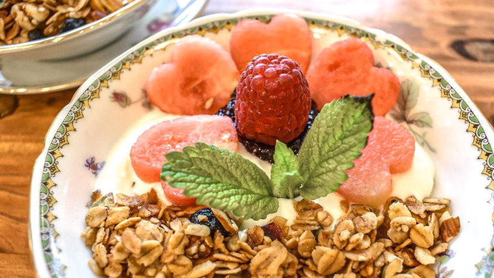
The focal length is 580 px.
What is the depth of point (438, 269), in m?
0.185
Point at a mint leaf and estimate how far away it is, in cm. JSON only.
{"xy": [221, 180], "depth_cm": 18.1}
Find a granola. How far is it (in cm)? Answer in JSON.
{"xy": [266, 271], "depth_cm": 17.6}
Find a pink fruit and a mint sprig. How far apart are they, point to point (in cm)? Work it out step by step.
Pink fruit: pixel (178, 141), depth ≈ 21.0 cm
Mint sprig: pixel (287, 168), depth ≈ 18.8 cm
Offset across the image ≈ 4.0 cm
Depth offset = 21.0 − 18.8 = 2.2 cm
Distance = √(offset across the image² + depth offset²) = √(4.0² + 2.2²) = 4.6 cm
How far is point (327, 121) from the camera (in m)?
0.179
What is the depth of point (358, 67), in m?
0.225
